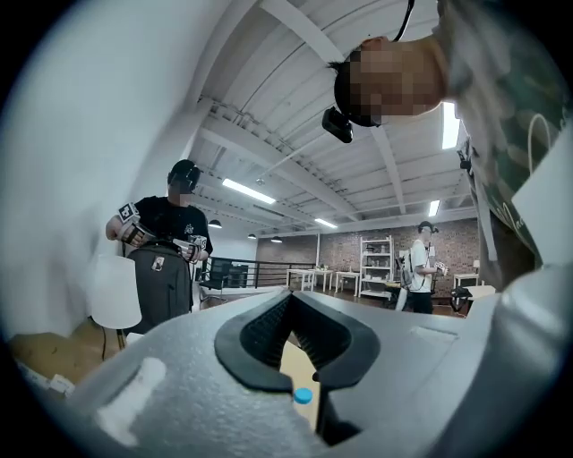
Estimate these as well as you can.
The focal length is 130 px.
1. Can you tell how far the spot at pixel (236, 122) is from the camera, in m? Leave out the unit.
1.631
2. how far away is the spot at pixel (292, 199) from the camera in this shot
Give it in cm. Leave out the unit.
395.4
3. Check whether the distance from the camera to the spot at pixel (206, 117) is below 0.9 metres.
no
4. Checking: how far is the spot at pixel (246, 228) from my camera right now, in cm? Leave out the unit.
482.1
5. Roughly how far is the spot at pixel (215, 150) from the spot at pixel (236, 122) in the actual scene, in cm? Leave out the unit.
86.6
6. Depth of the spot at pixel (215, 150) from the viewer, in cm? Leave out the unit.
221.0
